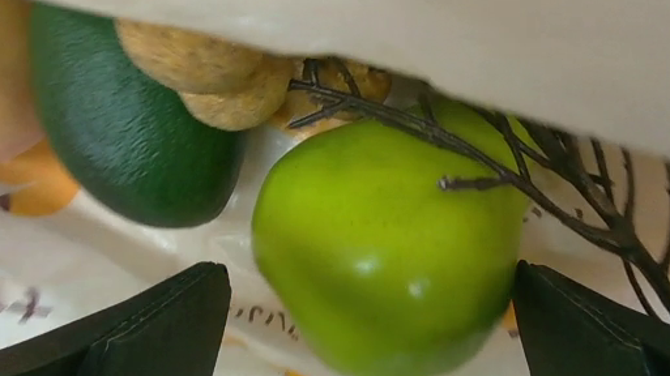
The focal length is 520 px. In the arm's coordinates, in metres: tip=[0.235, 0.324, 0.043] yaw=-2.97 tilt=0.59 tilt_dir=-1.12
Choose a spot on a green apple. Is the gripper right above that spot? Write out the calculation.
Green apple: pixel (380, 250)
Where the gripper would land: (360, 267)
Offset right in the image ≈ 0.010 m
Offset up in the image ≈ 0.017 m
Image right, in the arm's axes = (cos(yaw), sin(yaw)) = (cos(-2.97), sin(-2.97)) = (-0.985, -0.171)
Image up, in the arm's axes = (-sin(yaw), cos(yaw)) = (0.171, -0.985)
Move = offset right × image right + offset up × image up = 0.010 × (-0.985, -0.171) + 0.017 × (0.171, -0.985) = (-0.007, -0.018) m
New position = tip + move = (0.235, 0.324) + (-0.007, -0.018) = (0.228, 0.306) m
Distance to move = √((-0.007)² + (-0.018)²) = 0.019 m
Lined up (within 0.02 m)? 0.019 < 0.02, so yes
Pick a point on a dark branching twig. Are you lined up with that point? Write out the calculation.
Dark branching twig: pixel (622, 234)
Where the gripper would land: (360, 267)
Offset right in the image ≈ 0.068 m
Offset up in the image ≈ 0.018 m
Image right, in the arm's axes = (cos(yaw), sin(yaw)) = (cos(-2.97), sin(-2.97)) = (-0.985, -0.171)
Image up, in the arm's axes = (-sin(yaw), cos(yaw)) = (0.171, -0.985)
Move = offset right × image right + offset up × image up = 0.068 × (-0.985, -0.171) + 0.018 × (0.171, -0.985) = (-0.064, -0.029) m
New position = tip + move = (0.235, 0.324) + (-0.064, -0.029) = (0.171, 0.295) m
Distance to move = √((-0.064)² + (-0.029)²) = 0.070 m
Lined up (within 0.02 m)? 0.070 ≥ 0.02, so no
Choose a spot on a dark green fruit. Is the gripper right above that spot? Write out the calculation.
Dark green fruit: pixel (118, 127)
Where the gripper would land: (360, 267)
Offset right in the image ≈ -0.061 m
Offset up in the image ≈ 0.042 m
Image right, in the arm's axes = (cos(yaw), sin(yaw)) = (cos(-2.97), sin(-2.97)) = (-0.985, -0.171)
Image up, in the arm's axes = (-sin(yaw), cos(yaw)) = (0.171, -0.985)
Move = offset right × image right + offset up × image up = -0.061 × (-0.985, -0.171) + 0.042 × (0.171, -0.985) = (0.067, -0.031) m
New position = tip + move = (0.235, 0.324) + (0.067, -0.031) = (0.302, 0.293) m
Distance to move = √(0.067² + (-0.031)²) = 0.074 m
Lined up (within 0.02 m)? 0.074 ≥ 0.02, so no
